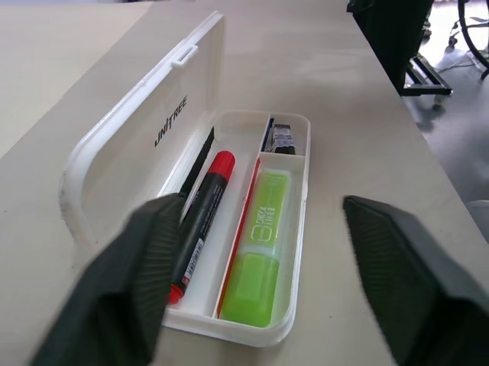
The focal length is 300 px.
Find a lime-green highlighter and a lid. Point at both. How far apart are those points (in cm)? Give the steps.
Lime-green highlighter: pixel (250, 290), depth: about 14.3 cm
Lid: pixel (150, 139), depth: about 15.7 cm
Gap in the image plane: about 9.0 cm
Depth gap = 15.7 - 14.3 = 1.4 cm
Total distance = sqrt(gap in the image plane^2 + depth gap^2) = sqrt(9.0^2 + 1.4^2) = 9.1 cm
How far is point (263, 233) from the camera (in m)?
0.17
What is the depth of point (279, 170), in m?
0.21
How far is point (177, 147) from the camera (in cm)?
20.3
